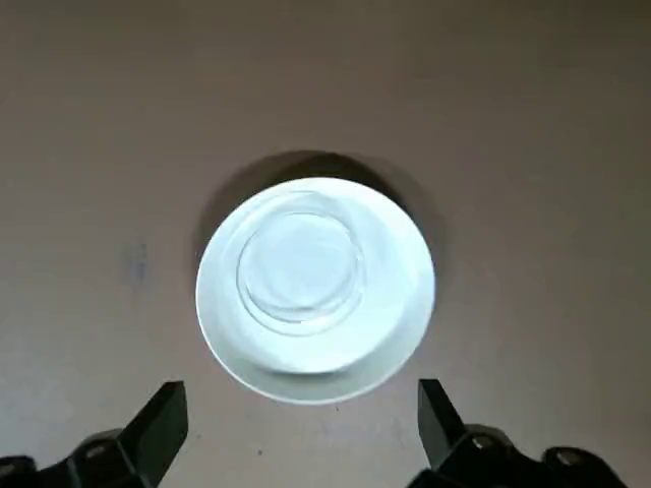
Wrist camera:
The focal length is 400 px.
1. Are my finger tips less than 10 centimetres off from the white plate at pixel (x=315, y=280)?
Nope.
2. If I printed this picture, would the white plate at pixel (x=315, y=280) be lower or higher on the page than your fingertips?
Higher.
